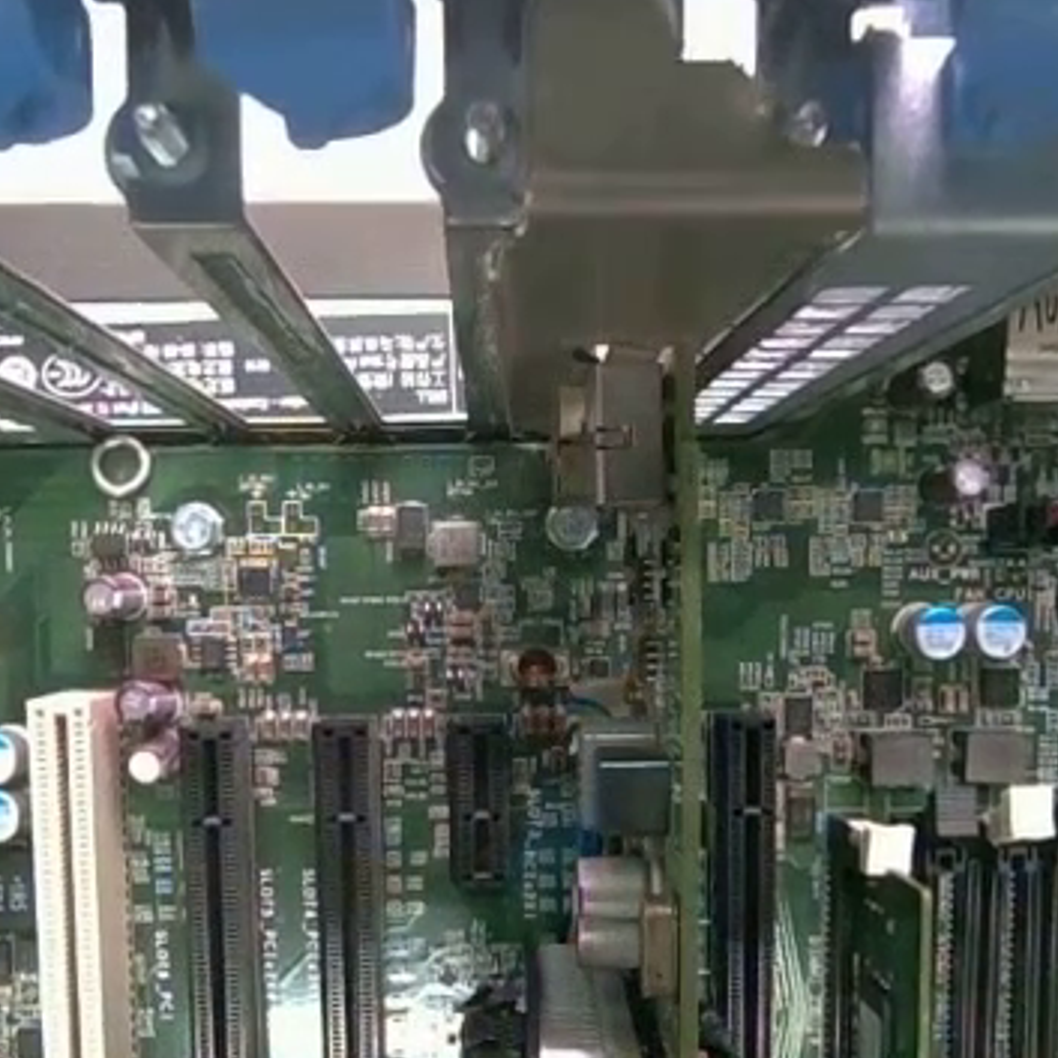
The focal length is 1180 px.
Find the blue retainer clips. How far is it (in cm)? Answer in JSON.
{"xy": [304, 22], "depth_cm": 6.5}
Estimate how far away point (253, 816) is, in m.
0.19
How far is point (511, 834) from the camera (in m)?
0.19
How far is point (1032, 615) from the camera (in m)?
0.19
